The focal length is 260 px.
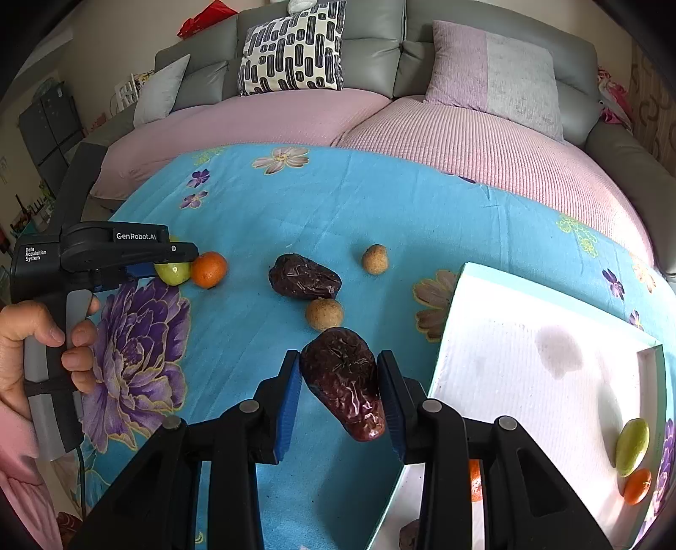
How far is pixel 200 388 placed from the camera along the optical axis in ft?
0.517

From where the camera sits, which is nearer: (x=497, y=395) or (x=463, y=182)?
(x=497, y=395)

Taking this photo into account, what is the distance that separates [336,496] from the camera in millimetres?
113

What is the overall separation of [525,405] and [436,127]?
0.470 meters

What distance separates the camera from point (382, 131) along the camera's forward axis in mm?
413

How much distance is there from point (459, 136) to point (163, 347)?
52.5 centimetres

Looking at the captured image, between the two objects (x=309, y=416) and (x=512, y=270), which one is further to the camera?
(x=512, y=270)

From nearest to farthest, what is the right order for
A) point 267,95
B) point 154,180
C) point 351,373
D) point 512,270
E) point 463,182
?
point 351,373, point 512,270, point 463,182, point 154,180, point 267,95

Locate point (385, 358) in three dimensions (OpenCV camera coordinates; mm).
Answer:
(19, 34, 101)

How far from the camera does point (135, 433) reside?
0.130 meters

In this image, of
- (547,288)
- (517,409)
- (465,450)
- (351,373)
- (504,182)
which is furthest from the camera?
(504,182)

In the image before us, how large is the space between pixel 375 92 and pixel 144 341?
3.035ft

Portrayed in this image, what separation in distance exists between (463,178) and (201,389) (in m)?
0.372

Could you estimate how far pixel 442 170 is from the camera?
0.317m

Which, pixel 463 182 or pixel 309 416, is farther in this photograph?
pixel 463 182

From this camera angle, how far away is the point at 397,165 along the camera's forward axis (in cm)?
31.3

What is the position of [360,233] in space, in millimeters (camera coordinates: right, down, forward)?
(21, -39, 242)

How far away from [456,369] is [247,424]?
140 mm

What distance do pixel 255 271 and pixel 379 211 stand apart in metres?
0.137

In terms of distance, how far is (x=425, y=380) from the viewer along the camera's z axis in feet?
0.511

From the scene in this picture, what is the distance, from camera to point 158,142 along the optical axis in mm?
612

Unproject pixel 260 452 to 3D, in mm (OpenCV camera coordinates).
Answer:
(-22, 51, 60)

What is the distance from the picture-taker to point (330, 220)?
0.256m
